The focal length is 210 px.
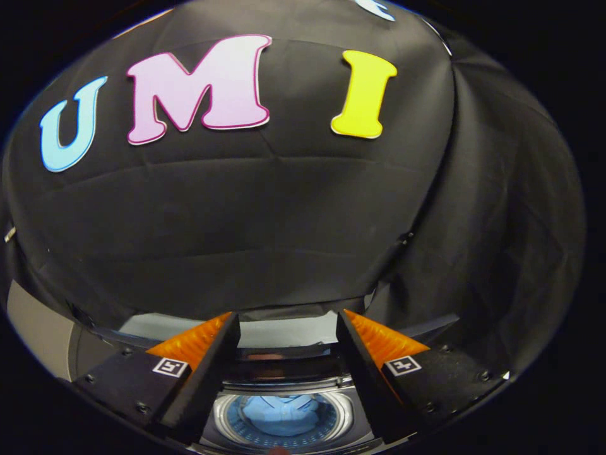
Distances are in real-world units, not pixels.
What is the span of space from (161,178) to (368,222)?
2.208ft

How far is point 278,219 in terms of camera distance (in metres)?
0.619

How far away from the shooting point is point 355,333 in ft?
0.355

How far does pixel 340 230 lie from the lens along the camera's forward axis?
70.3cm

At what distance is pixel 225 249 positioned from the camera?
2.095 ft

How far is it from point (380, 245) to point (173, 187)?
0.765m

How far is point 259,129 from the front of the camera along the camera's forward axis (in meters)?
0.439

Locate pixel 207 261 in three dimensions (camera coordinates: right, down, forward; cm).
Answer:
(-32.6, 13.2, 65.1)

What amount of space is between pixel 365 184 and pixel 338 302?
711mm

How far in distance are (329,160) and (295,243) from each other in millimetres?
327

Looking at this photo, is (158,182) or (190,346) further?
(158,182)

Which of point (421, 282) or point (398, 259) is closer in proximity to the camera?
point (421, 282)

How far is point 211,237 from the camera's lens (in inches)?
23.56

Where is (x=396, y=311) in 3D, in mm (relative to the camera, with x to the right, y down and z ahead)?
(469, 465, 863)

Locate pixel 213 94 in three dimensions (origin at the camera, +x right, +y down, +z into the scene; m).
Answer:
(-0.199, -0.359, 0.349)

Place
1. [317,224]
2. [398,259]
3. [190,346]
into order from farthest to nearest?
[398,259], [317,224], [190,346]

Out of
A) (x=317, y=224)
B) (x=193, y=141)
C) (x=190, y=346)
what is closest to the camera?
(x=190, y=346)

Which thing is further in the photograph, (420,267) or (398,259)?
(398,259)

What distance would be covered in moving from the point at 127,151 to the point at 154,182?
5.34 inches

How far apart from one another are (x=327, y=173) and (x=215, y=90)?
0.394 meters

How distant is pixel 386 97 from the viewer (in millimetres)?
431

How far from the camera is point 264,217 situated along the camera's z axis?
0.602m

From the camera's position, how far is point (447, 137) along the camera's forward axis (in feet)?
1.751
